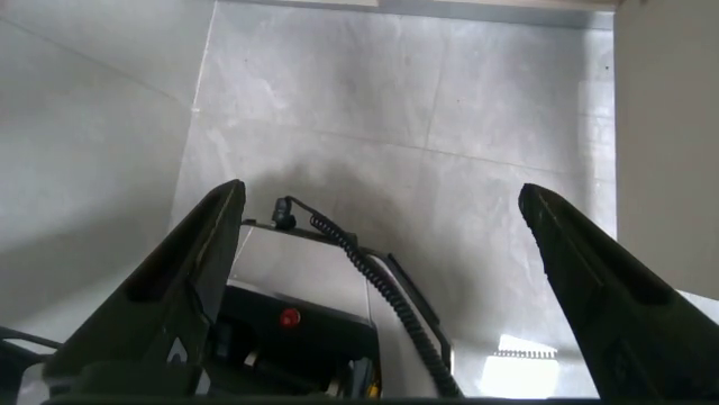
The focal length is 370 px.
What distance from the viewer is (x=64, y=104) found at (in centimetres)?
60.6

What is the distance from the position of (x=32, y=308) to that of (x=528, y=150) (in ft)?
3.045

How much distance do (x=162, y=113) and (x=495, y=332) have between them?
2.709 feet

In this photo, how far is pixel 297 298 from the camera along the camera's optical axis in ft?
1.734

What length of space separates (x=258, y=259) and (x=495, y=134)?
0.497m

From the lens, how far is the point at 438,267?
28.70 inches

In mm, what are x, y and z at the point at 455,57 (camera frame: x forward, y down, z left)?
(740, -289, -197)

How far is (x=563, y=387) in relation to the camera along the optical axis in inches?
26.32

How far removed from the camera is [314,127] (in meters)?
0.805

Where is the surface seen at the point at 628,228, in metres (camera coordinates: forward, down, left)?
(0.525, 0.039, -0.388)

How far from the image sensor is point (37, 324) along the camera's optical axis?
64.2 centimetres

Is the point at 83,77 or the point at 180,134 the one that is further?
the point at 180,134

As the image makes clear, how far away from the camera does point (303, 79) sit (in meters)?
0.817

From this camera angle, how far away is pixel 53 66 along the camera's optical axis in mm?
580

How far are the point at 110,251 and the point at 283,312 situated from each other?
0.463 metres

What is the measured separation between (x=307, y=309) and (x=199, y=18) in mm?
721

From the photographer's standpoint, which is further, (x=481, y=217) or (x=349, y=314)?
(x=481, y=217)

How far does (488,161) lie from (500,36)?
24.7 cm

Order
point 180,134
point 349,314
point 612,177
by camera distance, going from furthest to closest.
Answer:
point 180,134 > point 612,177 > point 349,314

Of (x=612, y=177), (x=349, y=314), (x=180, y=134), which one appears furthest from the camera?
(x=180, y=134)

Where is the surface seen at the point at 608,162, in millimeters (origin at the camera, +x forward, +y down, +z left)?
(668, -71, -457)

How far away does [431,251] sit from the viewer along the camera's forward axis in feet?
2.407
